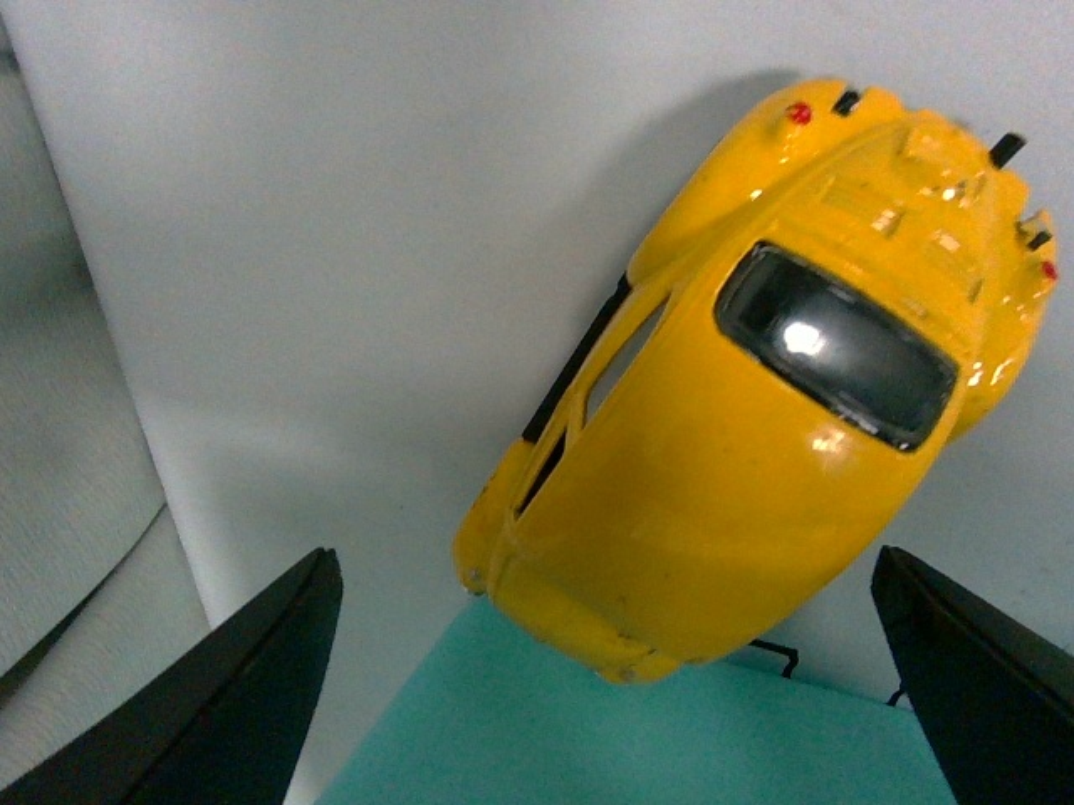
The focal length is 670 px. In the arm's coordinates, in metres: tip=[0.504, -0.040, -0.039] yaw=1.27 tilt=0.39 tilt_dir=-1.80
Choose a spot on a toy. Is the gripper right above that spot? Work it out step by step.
Toy: at (829, 306)
Spot straight below the gripper: (595, 553)
Error right in the image ≈ 0.023 m
Error up in the image ≈ 0.045 m
Image right, in the arm's axes = (cos(yaw), sin(yaw)) = (cos(1.27), sin(1.27)) = (0.296, 0.955)
Image up, in the arm's axes = (-sin(yaw), cos(yaw)) = (-0.955, 0.296)
Move = error right × image right + error up × image up = 0.023 × (0.296, 0.955) + 0.045 × (-0.955, 0.296) = (-0.036, 0.035) m
New position = tip + move = (0.504, -0.040) + (-0.036, 0.035) = (0.468, -0.005) m
Distance to move = √((-0.036)² + 0.035²) = 0.050 m
Lined up (within 0.02 m)? 0.050 ≥ 0.02, so no
